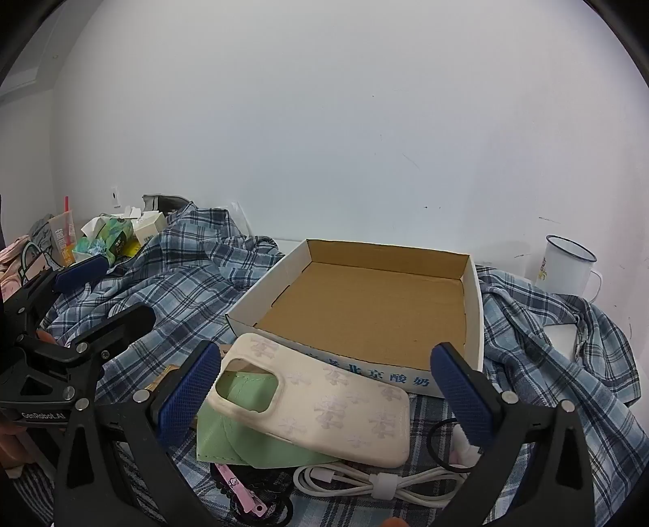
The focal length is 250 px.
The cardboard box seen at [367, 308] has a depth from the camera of 284 mm.
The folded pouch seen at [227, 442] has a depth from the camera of 124 mm.
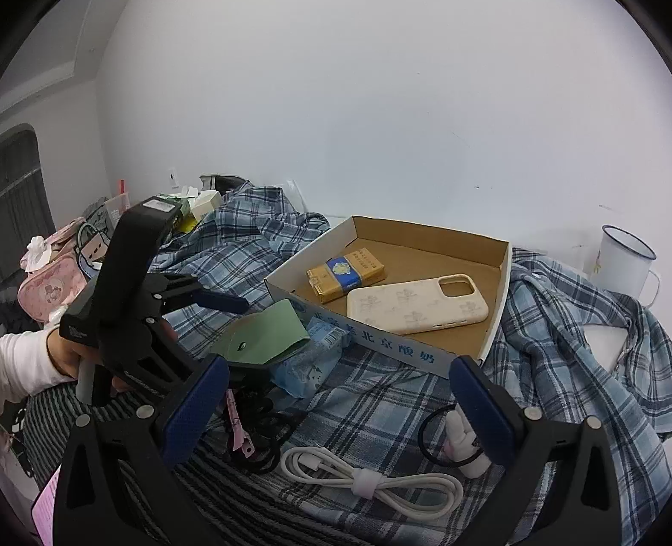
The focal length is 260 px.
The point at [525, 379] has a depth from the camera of 170 mm.
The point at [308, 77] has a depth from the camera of 443 mm.
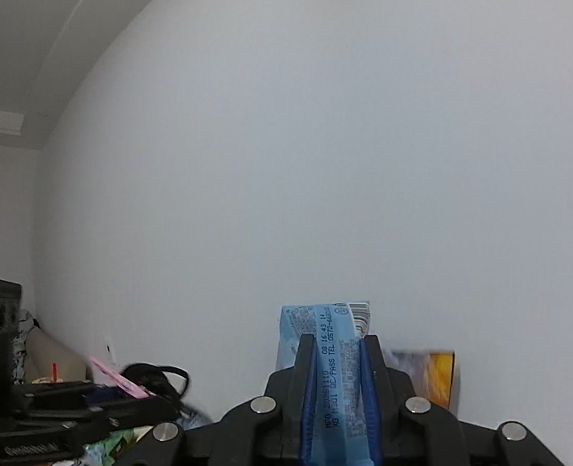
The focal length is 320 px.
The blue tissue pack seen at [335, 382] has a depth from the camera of 111 mm.
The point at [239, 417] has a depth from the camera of 72 mm.
